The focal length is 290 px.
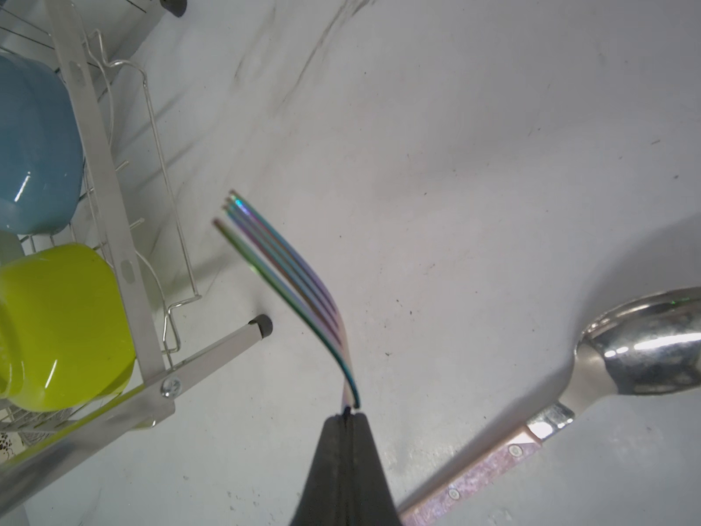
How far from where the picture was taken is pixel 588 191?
0.13 m

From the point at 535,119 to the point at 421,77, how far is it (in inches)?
2.35

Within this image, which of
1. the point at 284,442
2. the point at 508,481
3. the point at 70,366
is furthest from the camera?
the point at 284,442

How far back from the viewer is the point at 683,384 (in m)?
0.12

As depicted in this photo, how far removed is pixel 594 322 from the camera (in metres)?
0.14

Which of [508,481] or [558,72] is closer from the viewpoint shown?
[558,72]

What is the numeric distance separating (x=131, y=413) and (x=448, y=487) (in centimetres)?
17.6

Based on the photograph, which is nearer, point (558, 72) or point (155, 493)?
point (558, 72)

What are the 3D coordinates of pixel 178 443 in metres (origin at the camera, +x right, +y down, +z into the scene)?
(-0.168, 0.165, 0.287)

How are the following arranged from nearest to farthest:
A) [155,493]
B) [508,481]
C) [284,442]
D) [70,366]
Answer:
1. [508,481]
2. [70,366]
3. [284,442]
4. [155,493]

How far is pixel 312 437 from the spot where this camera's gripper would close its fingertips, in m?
0.14

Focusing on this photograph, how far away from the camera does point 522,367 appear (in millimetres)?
154

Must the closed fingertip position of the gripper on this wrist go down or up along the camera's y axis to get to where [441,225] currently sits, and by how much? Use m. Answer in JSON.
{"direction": "up", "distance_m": 0.070}

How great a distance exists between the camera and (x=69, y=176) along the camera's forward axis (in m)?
0.21

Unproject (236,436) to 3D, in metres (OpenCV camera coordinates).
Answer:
(-0.098, 0.139, 0.252)

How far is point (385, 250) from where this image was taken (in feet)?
0.58

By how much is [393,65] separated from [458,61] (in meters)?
0.03

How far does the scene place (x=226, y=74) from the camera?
8.15 inches

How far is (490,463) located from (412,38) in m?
0.22

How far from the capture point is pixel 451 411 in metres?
0.17

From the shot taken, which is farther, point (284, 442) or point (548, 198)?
point (284, 442)

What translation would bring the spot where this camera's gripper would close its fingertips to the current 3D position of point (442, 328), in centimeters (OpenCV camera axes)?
(5.2, -1.6, 7.3)

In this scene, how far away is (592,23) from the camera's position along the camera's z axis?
0.13 m

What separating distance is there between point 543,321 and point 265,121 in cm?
20.0

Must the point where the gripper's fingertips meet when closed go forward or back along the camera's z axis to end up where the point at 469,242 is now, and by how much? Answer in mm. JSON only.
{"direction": "forward", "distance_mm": 61}

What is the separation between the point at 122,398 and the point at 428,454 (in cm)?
16.8

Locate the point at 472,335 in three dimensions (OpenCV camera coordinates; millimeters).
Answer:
(67, 37, 162)
